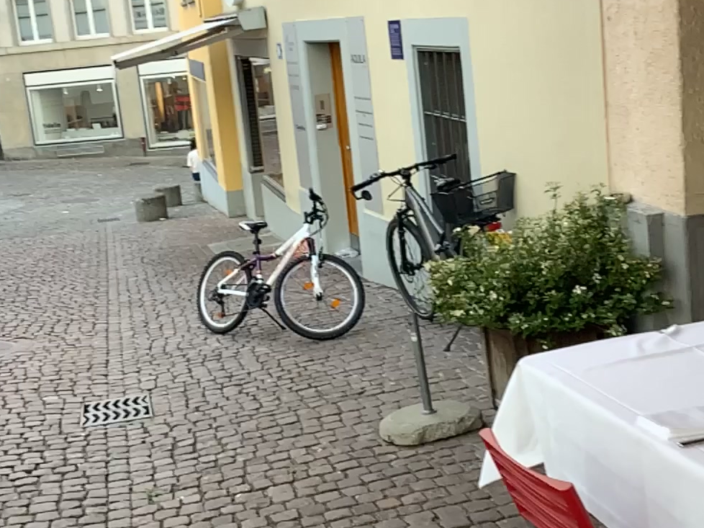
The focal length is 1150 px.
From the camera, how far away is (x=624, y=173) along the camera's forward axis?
4.91 meters

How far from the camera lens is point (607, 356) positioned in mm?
2849

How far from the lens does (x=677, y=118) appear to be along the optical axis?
15.0 ft

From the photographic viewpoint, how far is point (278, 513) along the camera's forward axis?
4.32 m

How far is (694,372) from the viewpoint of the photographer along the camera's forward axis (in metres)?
2.61
